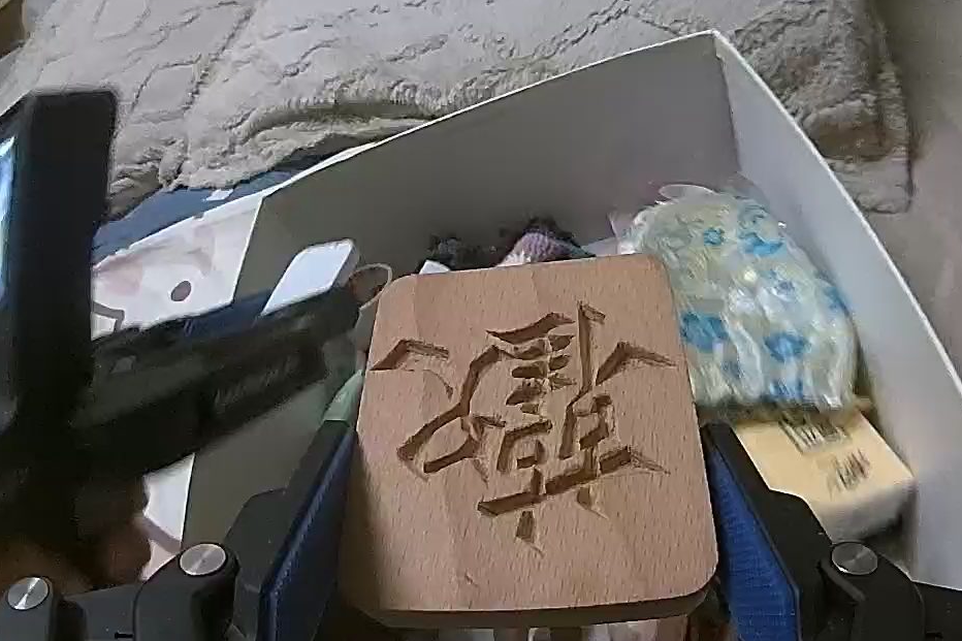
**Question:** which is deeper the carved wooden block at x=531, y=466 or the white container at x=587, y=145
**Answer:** The white container.

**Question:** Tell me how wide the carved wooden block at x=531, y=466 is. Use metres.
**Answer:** About 0.060 metres.

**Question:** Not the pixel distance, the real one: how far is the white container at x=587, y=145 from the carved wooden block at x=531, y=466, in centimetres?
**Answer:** About 25.1 centimetres.

